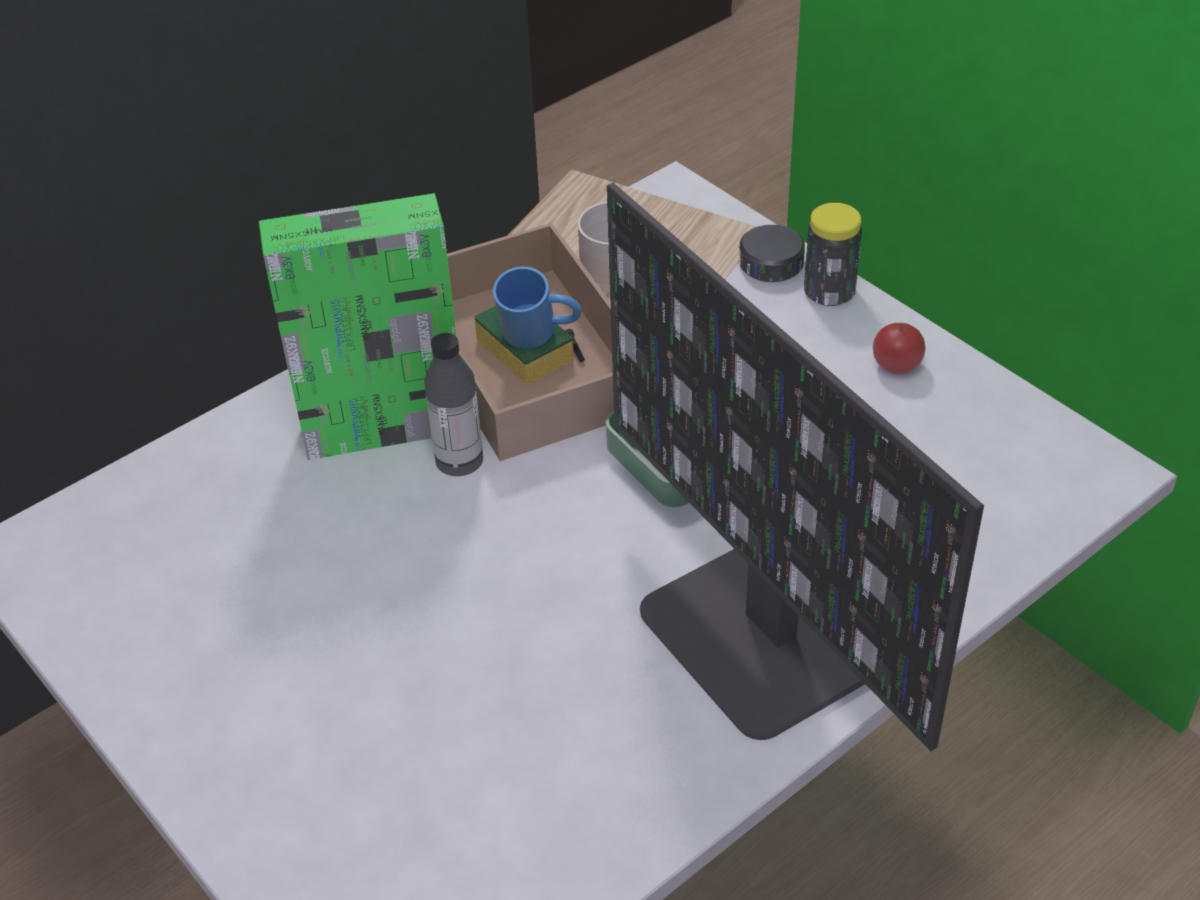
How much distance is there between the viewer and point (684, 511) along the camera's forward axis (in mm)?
1869

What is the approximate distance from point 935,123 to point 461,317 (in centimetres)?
71.1

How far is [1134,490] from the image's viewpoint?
6.139 feet

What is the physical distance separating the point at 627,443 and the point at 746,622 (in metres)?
0.272

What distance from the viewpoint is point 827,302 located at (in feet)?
6.903

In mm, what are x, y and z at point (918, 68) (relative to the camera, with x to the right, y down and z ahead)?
(430, -516, 2247)

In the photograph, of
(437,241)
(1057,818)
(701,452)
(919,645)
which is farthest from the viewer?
(1057,818)

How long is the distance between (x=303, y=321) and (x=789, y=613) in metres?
0.608

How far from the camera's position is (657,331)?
1.626m

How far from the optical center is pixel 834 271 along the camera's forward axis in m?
2.068

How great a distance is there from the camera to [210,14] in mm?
2122

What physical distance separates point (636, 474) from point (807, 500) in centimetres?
42.2

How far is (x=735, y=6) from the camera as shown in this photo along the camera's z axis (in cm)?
404.1

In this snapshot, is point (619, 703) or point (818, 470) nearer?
point (818, 470)

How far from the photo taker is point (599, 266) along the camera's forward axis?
2122 millimetres

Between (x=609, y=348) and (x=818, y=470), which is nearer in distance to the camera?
(x=818, y=470)

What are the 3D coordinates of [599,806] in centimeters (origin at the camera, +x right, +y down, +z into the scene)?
(0.0, 34.2, 159.6)
